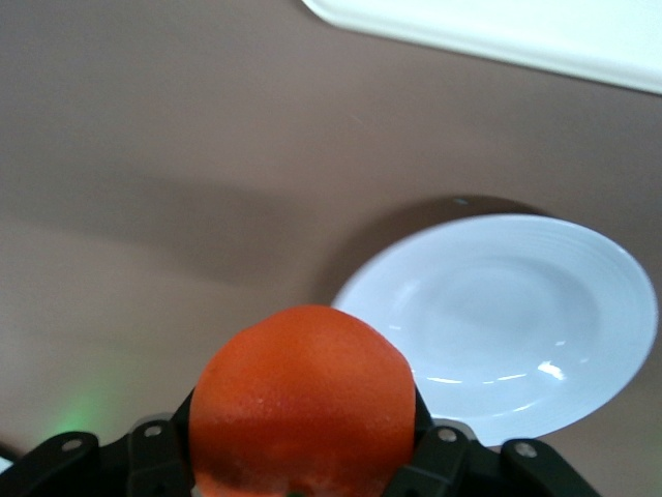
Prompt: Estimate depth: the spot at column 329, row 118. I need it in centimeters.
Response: The spot at column 329, row 118 sits about 23.1 centimeters away.

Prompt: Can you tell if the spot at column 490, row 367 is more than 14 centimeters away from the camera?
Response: yes

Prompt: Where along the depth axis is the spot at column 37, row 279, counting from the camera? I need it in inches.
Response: 12.1 inches from the camera.

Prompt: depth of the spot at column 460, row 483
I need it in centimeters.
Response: I'd estimate 9.9 centimeters.

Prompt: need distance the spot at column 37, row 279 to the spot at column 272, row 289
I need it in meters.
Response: Best guess: 0.183 meters.

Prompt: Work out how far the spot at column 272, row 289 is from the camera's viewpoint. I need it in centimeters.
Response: Somewhere near 29.9 centimeters.

